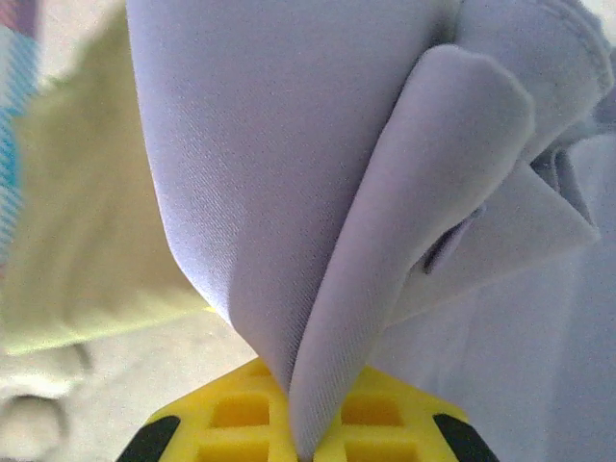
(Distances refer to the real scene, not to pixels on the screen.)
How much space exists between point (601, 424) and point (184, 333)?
256 mm

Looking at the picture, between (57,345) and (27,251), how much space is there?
68mm

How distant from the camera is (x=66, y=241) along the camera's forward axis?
9.74 inches

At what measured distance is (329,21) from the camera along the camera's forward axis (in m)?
0.068

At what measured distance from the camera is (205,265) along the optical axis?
2.90 inches

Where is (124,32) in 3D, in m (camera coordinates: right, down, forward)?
(-0.109, -0.123, 0.230)

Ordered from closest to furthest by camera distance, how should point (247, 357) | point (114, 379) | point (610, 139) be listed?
point (610, 139)
point (247, 357)
point (114, 379)

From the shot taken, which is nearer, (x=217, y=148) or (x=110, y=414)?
(x=217, y=148)

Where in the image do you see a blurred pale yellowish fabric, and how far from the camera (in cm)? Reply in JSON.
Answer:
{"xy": [87, 241], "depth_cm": 23.9}

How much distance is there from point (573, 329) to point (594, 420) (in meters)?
0.043

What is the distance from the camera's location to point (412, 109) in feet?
0.206

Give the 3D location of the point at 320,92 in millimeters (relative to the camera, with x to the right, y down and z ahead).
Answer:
(3, -25, 67)

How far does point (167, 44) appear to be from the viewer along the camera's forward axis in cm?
7.1

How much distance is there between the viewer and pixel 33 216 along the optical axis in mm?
270

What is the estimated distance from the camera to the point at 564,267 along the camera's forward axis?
18.3cm

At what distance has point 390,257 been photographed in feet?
0.197

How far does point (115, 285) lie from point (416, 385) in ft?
0.586

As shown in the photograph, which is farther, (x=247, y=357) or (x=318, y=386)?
(x=247, y=357)
